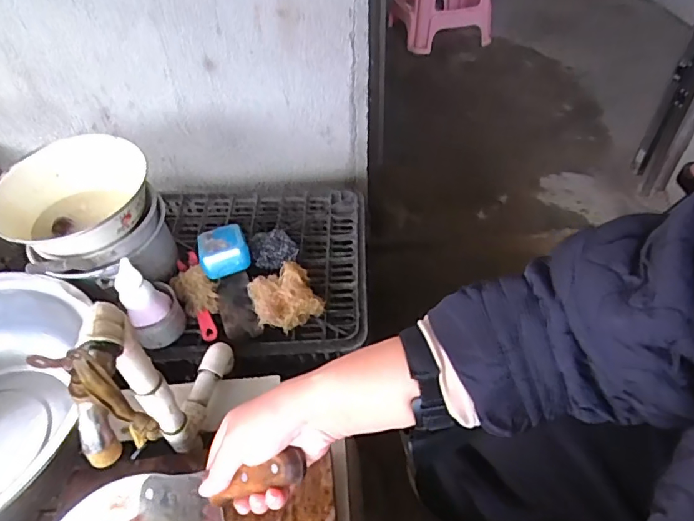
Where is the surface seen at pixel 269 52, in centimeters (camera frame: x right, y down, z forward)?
(-13.9, -37.7, 88.2)

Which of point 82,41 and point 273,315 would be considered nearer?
point 273,315

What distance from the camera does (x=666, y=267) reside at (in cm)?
24.9

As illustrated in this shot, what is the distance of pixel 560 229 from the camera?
123.7 centimetres

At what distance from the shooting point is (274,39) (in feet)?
2.84

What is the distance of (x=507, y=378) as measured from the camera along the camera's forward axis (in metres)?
0.32

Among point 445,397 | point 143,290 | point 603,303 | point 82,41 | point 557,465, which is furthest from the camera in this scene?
point 82,41

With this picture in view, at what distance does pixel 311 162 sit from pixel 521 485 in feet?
2.58

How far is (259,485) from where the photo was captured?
1.208ft

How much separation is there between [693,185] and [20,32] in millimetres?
1282

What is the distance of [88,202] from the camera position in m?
0.73

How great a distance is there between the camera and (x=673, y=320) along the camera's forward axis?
23.8 cm

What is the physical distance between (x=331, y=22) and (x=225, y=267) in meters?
0.46

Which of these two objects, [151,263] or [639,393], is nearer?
[639,393]

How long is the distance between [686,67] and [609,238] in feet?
3.57

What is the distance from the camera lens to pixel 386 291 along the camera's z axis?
1272 mm

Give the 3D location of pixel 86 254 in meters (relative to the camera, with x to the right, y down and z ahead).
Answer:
(-0.352, -0.008, 0.672)

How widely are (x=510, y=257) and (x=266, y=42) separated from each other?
0.79 meters

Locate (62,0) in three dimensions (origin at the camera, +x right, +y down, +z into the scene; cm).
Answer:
(-44.9, -41.0, 78.4)

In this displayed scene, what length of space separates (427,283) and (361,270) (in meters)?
0.52

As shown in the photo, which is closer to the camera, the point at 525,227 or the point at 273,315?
the point at 273,315

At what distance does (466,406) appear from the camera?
342 mm

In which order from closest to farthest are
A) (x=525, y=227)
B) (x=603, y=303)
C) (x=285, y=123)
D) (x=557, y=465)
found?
(x=603, y=303) < (x=557, y=465) < (x=285, y=123) < (x=525, y=227)
